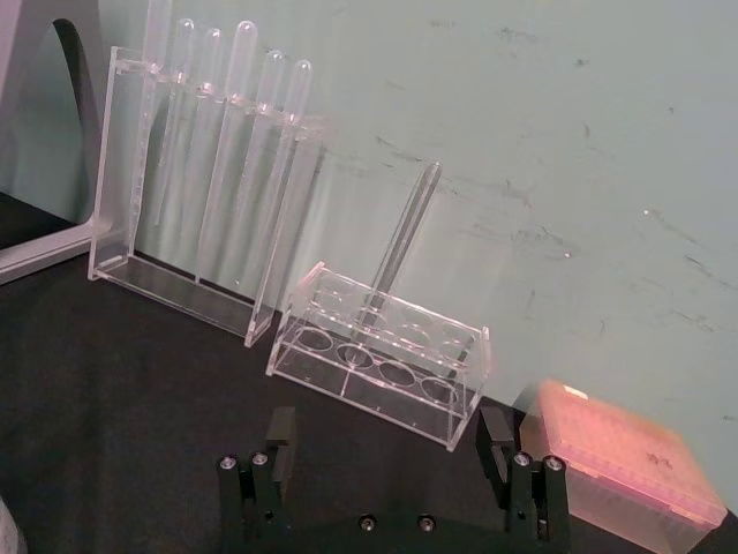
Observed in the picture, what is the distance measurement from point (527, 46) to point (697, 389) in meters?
0.311

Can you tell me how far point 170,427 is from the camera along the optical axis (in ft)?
0.914

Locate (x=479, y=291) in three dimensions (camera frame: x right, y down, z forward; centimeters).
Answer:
(9.8, 1.2, 39.3)

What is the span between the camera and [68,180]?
1.478ft

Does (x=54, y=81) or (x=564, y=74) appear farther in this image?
(x=54, y=81)

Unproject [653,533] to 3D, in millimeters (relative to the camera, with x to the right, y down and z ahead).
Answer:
(201, 179, 315)

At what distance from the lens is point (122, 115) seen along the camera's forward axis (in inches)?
13.71

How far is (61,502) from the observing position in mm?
219

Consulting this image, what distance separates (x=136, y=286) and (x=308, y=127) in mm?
204

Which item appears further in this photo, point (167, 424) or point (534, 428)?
point (534, 428)

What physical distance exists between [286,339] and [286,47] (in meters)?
0.235

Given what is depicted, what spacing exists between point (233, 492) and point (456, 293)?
297 mm

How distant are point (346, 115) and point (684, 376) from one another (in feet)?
1.165

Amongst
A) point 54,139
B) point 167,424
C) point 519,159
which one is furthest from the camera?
point 54,139

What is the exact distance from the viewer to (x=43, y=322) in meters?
0.321

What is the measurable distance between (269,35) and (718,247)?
38.3 centimetres

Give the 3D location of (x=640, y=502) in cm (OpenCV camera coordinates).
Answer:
(18.7, 15.4, 30.7)

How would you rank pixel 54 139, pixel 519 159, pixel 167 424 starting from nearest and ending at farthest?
pixel 167 424, pixel 519 159, pixel 54 139

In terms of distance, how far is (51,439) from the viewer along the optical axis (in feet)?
0.809

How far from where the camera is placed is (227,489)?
0.427 ft

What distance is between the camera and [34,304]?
1.098 ft

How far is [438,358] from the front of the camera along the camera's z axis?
408 millimetres
